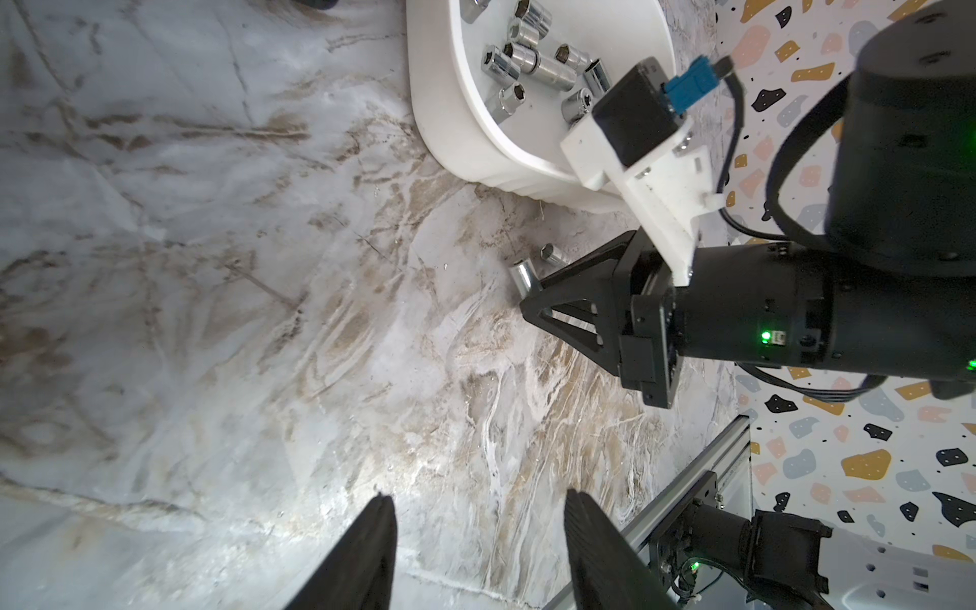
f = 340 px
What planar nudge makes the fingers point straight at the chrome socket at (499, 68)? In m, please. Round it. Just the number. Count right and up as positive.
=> 0.01, 0.12
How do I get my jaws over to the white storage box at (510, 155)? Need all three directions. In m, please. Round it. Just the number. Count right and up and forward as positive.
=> 0.01, 0.08, 0.13
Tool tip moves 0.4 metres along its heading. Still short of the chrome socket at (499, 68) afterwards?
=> No
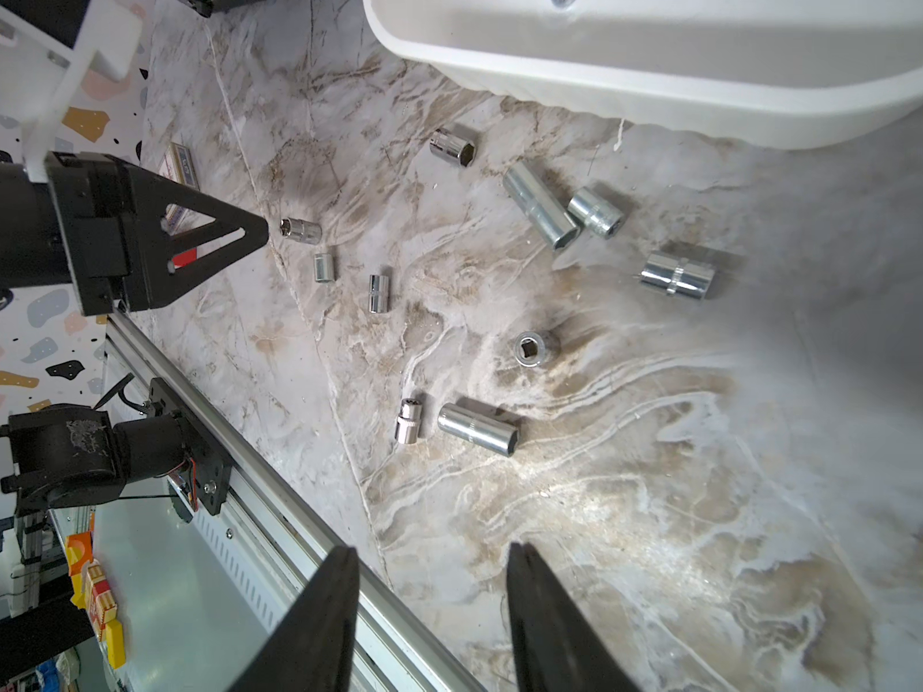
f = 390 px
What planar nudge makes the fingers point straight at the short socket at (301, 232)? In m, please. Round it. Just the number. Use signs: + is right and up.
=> -0.11, 0.02
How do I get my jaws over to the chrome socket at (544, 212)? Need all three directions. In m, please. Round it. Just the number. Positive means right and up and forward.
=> 0.05, 0.06, 0.14
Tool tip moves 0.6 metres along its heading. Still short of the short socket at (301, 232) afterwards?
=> No
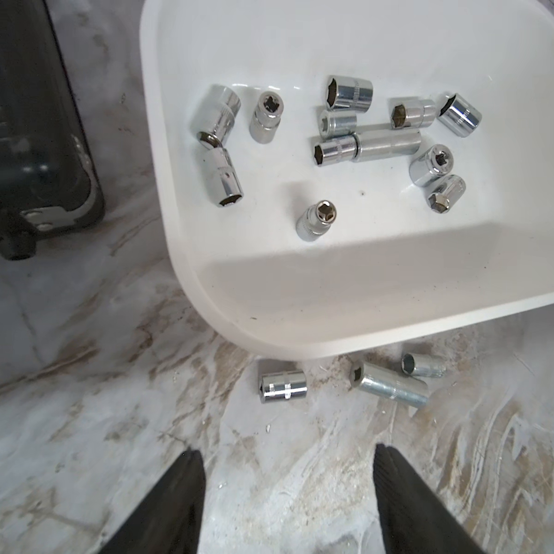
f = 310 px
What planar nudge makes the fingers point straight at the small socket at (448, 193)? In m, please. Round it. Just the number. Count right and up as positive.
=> 0.11, 0.05
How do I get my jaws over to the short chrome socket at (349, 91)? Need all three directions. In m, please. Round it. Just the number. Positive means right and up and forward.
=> 0.04, 0.10, 0.16
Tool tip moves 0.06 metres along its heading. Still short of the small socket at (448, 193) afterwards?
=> Yes
